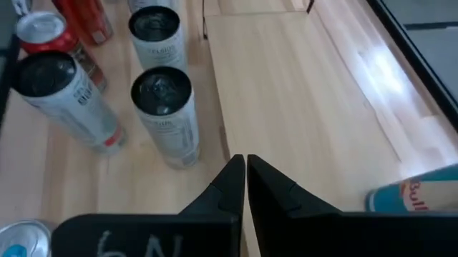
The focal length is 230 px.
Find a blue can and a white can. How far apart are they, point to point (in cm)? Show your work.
Blue can: at (426, 192), depth ≈ 20.4 cm
White can: at (54, 86), depth ≈ 20.5 cm
Difference in the image plane ≈ 34.4 cm
Depth difference = 20.5 − 20.4 = 0.1 cm
Straight-line distance = √(difference in the image plane² + depth difference²) = √(34.4² + 0.1²) = 34.4 cm
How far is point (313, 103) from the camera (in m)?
0.35
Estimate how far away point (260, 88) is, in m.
0.35
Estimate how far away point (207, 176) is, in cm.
33.2
